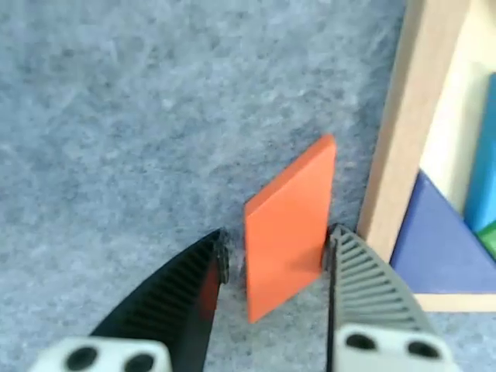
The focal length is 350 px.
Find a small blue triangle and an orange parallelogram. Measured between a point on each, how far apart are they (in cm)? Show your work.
Small blue triangle: at (479, 213), depth ≈ 10.7 cm
Orange parallelogram: at (287, 216), depth ≈ 10.9 cm
Difference across the image ≈ 5.8 cm
Depth difference = 10.9 − 10.7 = 0.2 cm
Total distance = √(difference across the image² + depth difference²) = √(5.8² + 0.2²) = 5.8 cm
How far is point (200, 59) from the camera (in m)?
0.09
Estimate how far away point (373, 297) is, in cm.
8.8
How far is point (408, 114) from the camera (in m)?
0.09
